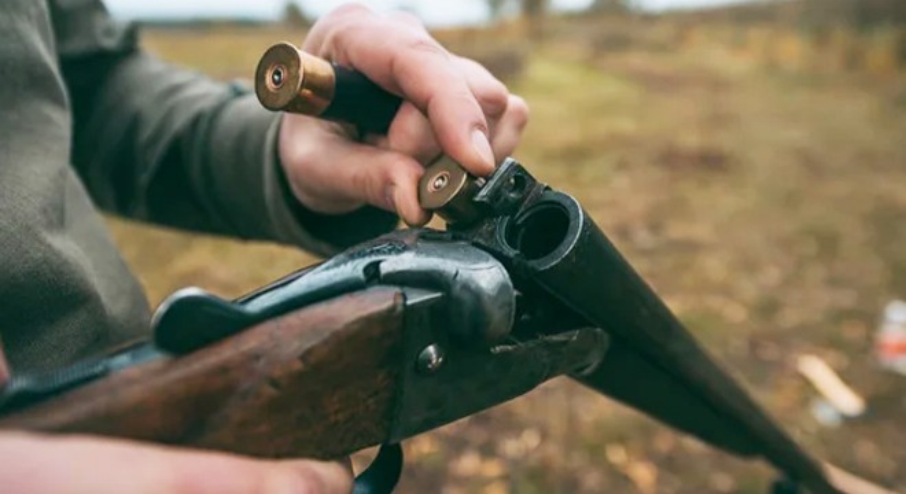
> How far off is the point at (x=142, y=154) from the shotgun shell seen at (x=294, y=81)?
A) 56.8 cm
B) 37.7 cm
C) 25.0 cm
C
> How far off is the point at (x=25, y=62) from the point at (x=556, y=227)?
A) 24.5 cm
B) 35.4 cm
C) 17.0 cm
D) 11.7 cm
A
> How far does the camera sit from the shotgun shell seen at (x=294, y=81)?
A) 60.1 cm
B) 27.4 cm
A
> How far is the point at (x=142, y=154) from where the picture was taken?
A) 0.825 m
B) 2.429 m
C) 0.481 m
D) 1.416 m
A
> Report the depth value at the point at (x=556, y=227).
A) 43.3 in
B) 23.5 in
B
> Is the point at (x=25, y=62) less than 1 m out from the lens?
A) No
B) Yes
B
